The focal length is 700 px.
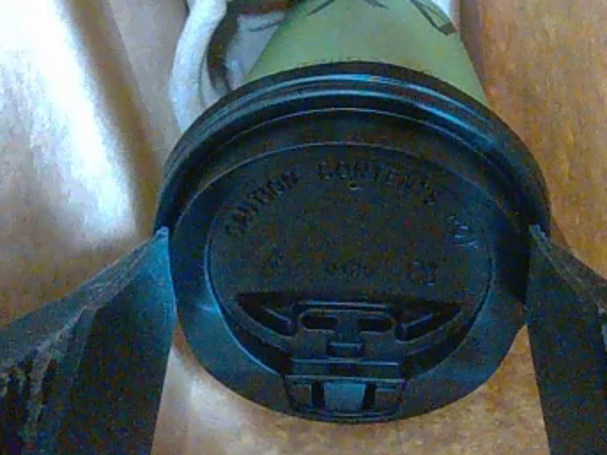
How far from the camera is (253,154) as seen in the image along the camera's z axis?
116mm

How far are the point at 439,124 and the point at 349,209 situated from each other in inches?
0.88

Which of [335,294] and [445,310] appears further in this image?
[445,310]

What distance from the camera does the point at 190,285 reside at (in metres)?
0.131

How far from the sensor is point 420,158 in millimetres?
116

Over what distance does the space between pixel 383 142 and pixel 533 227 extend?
0.034 m

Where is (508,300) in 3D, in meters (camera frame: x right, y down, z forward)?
(0.039, 0.014, 0.132)

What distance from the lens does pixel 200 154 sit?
12.3cm

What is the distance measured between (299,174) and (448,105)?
1.17 inches

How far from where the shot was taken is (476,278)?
0.129 m

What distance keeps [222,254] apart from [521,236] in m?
0.054

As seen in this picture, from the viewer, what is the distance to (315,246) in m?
0.128

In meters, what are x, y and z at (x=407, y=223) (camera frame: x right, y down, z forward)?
(0.019, -0.001, 0.125)

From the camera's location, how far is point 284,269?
0.130 meters

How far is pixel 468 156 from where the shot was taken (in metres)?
0.122
